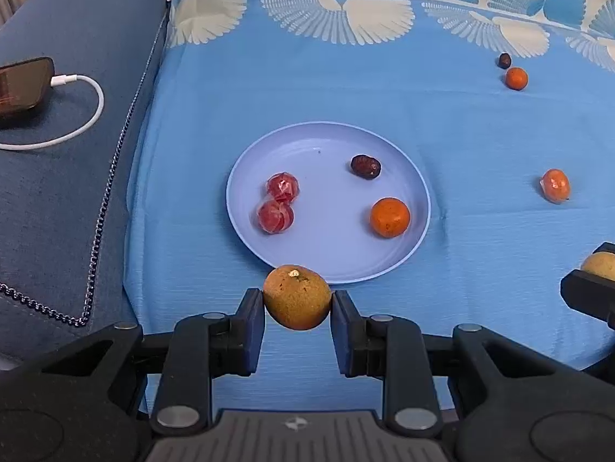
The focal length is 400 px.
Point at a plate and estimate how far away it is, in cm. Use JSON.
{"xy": [257, 155], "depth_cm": 41.7}
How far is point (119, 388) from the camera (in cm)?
7.0
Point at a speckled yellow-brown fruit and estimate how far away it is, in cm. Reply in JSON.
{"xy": [297, 296], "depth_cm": 14.1}
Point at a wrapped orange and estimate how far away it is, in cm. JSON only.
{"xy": [555, 184], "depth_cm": 40.3}
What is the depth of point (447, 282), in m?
0.350
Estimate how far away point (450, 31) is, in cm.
63.0
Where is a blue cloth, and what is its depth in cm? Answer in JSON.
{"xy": [501, 142], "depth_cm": 47.0}
